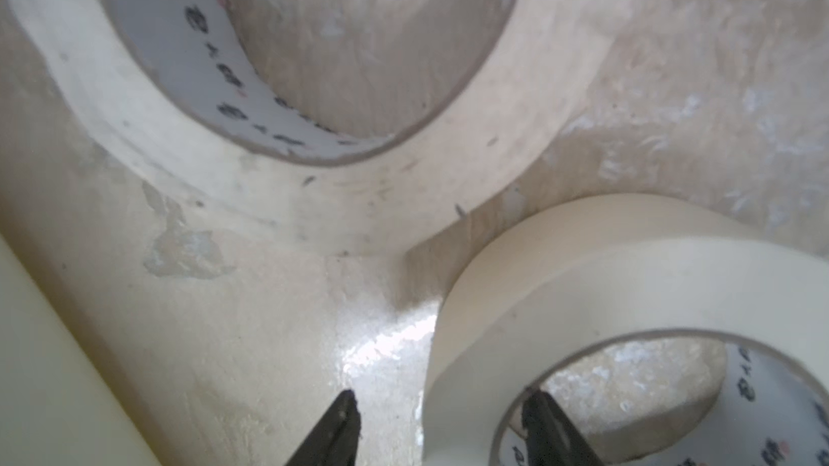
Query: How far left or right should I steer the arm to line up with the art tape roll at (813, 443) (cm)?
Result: 9.0 cm right, more or less.
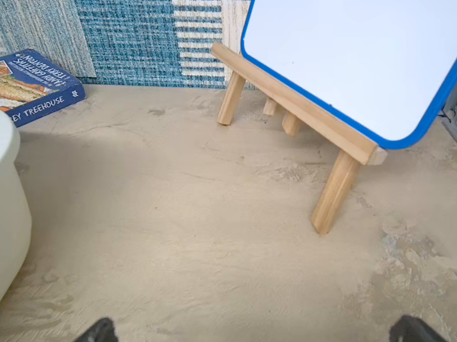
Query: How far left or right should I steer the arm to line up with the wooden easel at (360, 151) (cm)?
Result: 6.4 cm right, more or less.
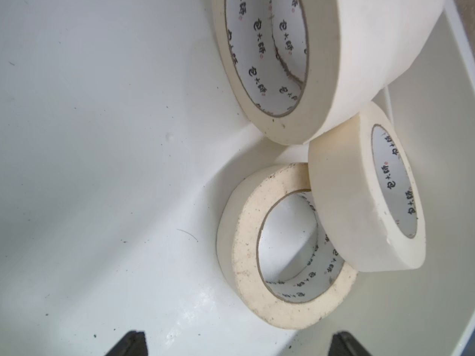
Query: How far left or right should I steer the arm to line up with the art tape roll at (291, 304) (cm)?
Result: 3.6 cm right, more or less.
